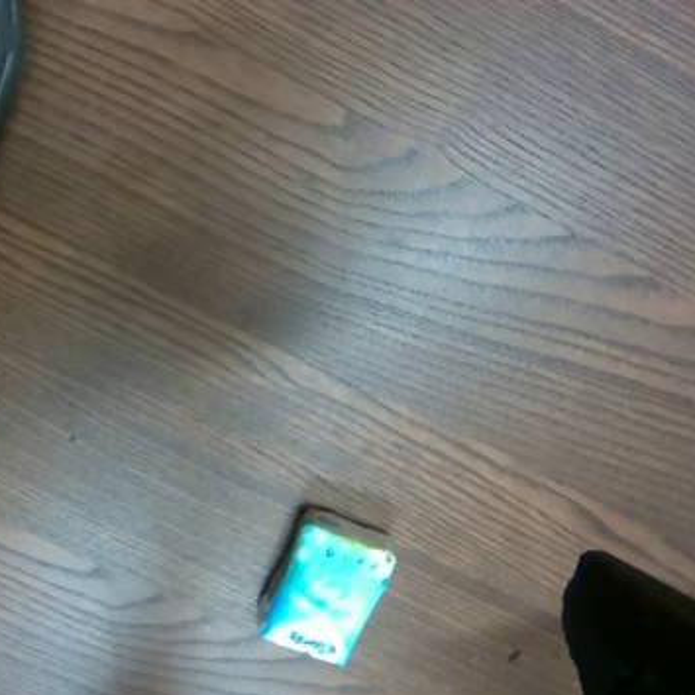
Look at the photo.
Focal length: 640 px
depth at the small teal packet located at (328,586): 33.8 centimetres
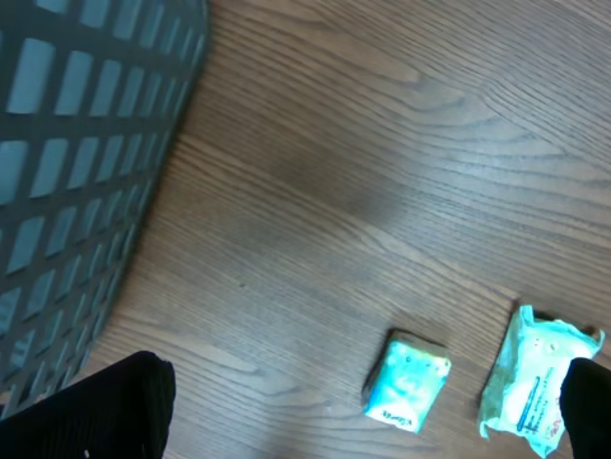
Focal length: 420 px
depth at the small teal packet located at (407,376): 33.7 centimetres
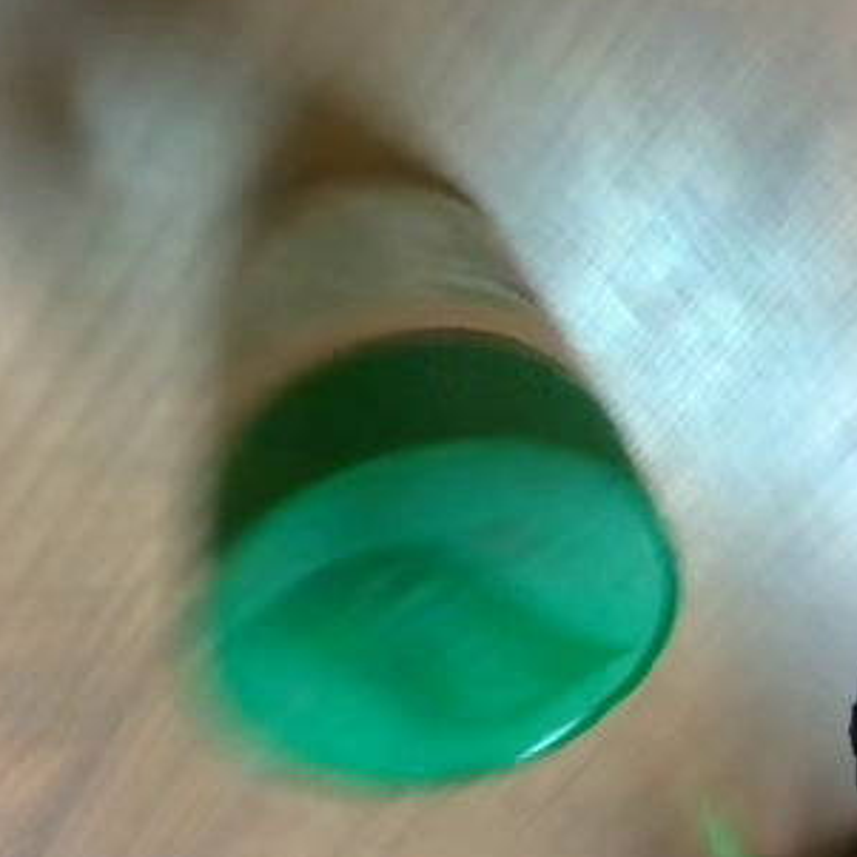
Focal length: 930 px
depth at the round container: 11.4 centimetres
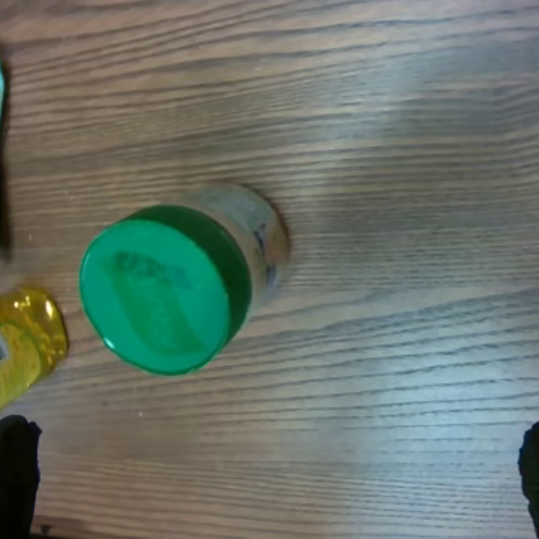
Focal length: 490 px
depth at the round container: 17.8 centimetres
